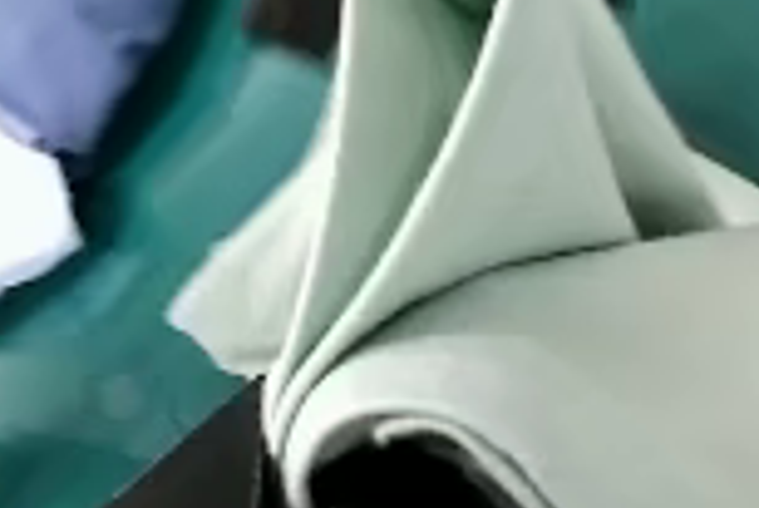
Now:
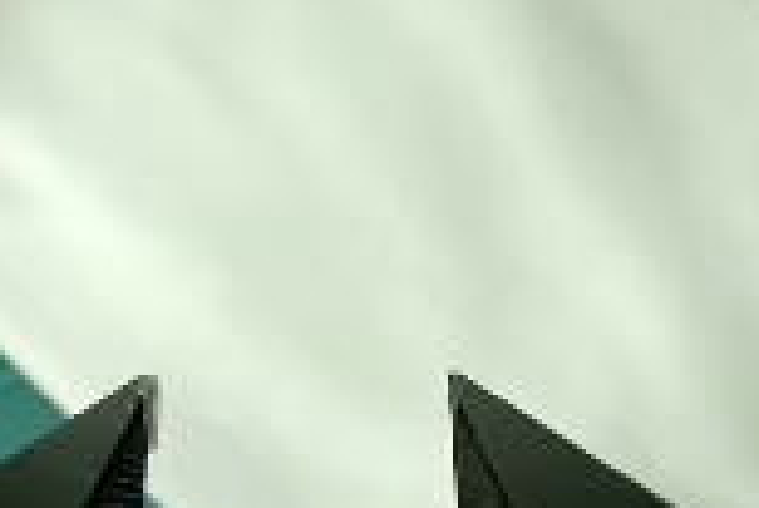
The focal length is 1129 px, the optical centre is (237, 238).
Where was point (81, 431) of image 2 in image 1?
on the gripper
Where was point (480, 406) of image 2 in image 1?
on the gripper
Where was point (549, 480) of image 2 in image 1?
on the gripper
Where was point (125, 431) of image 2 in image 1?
on the gripper
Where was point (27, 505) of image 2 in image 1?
on the gripper
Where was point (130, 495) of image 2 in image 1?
on the gripper
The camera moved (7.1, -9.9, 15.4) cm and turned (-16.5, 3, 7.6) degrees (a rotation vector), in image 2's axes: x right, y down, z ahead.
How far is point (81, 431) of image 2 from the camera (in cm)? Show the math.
In image 1: it moves with the camera, so can't triangulate
Depth by eye ≈ 14.4 cm
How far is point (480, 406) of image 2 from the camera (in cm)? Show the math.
In image 1: it moves with the camera, so can't triangulate
Depth by eye ≈ 15.1 cm
